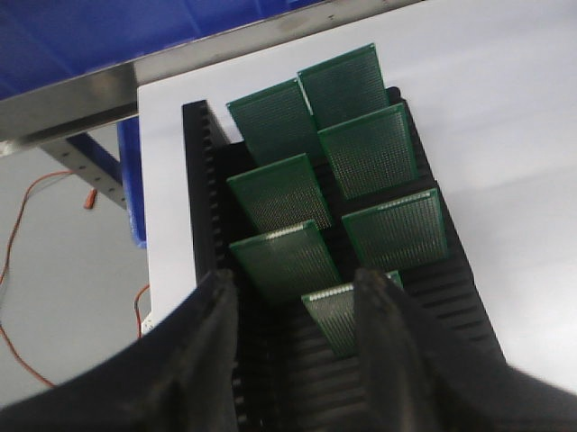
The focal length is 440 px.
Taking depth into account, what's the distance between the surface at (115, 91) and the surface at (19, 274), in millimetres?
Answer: 1093
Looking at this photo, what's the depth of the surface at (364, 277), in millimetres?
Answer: 116
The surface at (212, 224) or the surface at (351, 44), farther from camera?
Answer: surface at (351, 44)
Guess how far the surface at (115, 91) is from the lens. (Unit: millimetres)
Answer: 490
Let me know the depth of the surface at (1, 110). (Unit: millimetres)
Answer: 473
